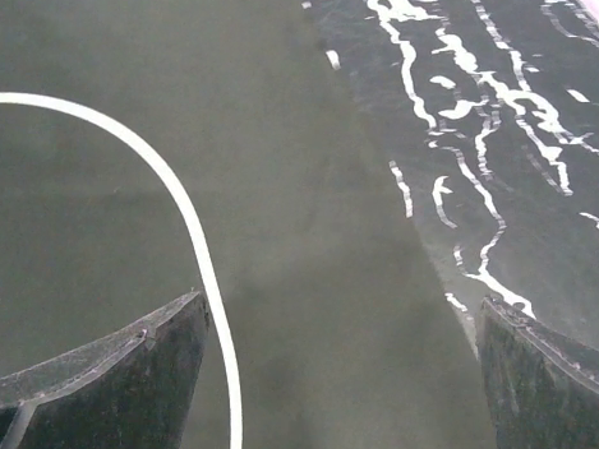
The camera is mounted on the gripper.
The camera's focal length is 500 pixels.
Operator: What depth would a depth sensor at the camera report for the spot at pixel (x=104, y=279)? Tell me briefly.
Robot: Roughly 23.8 centimetres.
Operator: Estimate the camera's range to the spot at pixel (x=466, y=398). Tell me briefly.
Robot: 19.1 centimetres from the camera.
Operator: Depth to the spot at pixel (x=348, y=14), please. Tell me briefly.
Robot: The spot at pixel (x=348, y=14) sits about 29.6 centimetres away.
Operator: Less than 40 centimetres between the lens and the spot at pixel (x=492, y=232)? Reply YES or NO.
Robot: YES.
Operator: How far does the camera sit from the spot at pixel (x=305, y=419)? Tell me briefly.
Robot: Maybe 19.7 centimetres.
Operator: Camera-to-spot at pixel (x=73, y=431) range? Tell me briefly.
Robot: Approximately 8.0 centimetres.
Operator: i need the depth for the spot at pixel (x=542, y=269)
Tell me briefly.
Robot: I'd estimate 21.0 centimetres.
